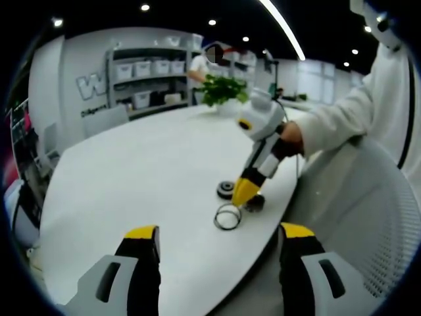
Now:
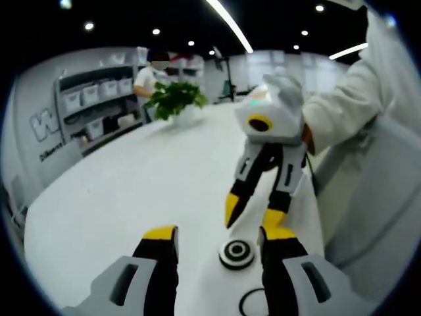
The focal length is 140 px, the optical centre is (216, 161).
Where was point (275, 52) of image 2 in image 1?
[326, 64]
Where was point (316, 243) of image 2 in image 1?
[280, 207]
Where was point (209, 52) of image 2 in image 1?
[262, 51]
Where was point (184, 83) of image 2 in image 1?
[231, 80]
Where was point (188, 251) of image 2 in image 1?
[200, 184]
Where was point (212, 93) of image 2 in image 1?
hidden
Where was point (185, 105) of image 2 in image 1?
[228, 98]
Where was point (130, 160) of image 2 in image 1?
[175, 130]
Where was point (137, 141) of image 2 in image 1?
[182, 118]
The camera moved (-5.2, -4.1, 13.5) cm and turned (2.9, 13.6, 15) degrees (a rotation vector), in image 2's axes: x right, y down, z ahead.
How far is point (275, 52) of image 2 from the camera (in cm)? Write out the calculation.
In image 1: (326, 64)
Lens distortion: too large to triangulate
Estimated depth ≈ 345.7 cm
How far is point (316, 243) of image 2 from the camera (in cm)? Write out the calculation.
In image 1: (280, 207)
Lens distortion: too large to triangulate
Estimated depth ≈ 13.3 cm
